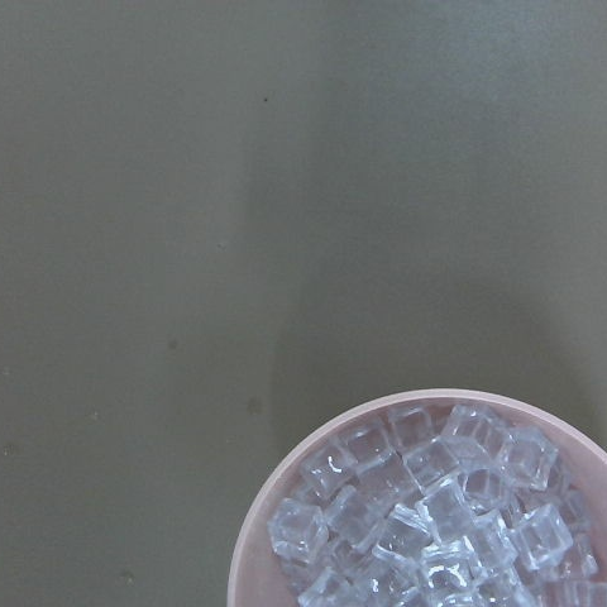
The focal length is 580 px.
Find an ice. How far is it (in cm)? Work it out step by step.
Pixel: (299, 531)
Opposite edges: (268, 522), (326, 540)
Size in the image = √((326 - 268)² + (540 - 522)²) = 61 px
Physical size ≈ 3.1 cm
Distance from the camera = focal length × physical size / size in the image = 580 × 3.1 / 61 = 29.5 cm
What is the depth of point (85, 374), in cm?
37.5
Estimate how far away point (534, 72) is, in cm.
35.8
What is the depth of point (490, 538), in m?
0.296
